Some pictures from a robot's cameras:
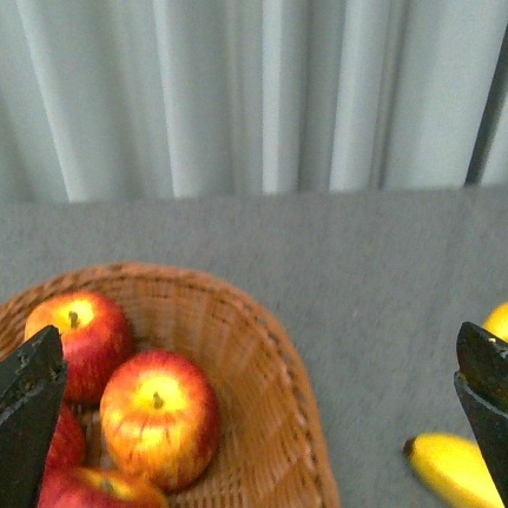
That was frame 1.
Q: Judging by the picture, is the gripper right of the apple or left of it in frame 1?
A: Right
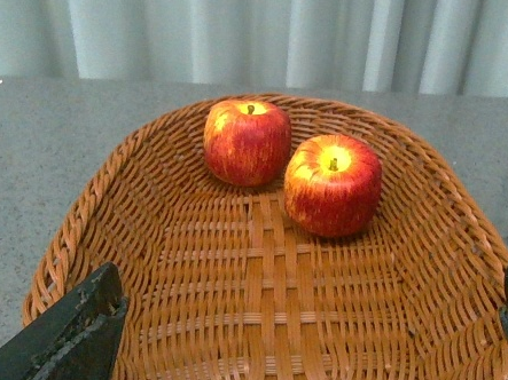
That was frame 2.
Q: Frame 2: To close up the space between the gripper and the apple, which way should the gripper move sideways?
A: Right
